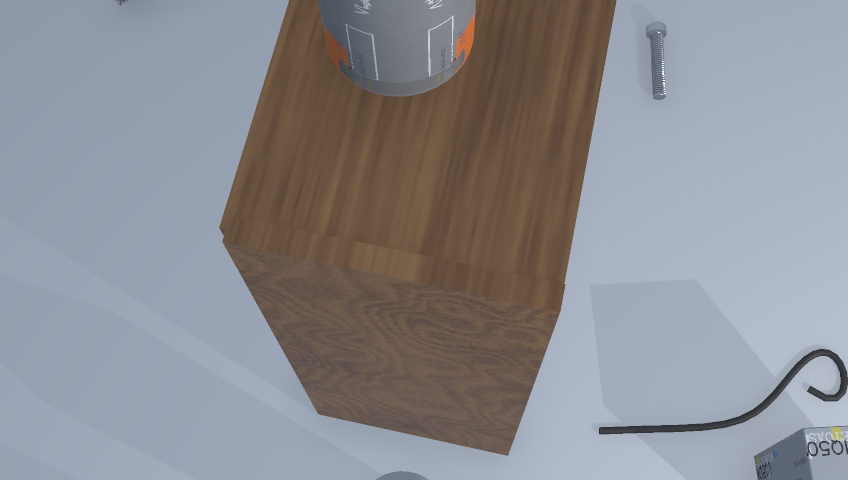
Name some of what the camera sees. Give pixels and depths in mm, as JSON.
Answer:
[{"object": "bolt", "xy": [657, 58], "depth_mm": 975}]

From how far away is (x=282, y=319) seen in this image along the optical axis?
1.994ft

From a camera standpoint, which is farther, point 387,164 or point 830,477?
point 830,477

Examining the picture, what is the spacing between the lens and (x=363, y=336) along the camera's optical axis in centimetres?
60.3

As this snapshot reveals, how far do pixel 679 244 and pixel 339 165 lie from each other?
0.496 metres

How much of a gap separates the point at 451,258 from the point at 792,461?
40.6cm

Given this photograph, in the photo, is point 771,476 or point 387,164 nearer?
point 387,164

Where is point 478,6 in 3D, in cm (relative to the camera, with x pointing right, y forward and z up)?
(2.8, 53.8, 11.8)

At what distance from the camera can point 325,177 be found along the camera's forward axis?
50.6cm

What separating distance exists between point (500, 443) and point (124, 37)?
52.5cm

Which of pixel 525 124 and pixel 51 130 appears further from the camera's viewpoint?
pixel 51 130

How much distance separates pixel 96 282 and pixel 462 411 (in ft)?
1.217

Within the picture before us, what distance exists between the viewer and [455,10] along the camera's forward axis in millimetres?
466

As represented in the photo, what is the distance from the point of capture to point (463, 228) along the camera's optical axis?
49.6cm

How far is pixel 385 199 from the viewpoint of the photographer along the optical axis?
19.76 inches

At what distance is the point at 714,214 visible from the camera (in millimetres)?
936

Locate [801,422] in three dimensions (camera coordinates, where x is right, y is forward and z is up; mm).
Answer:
(309, 871, -150)

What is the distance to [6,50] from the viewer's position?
1006 mm
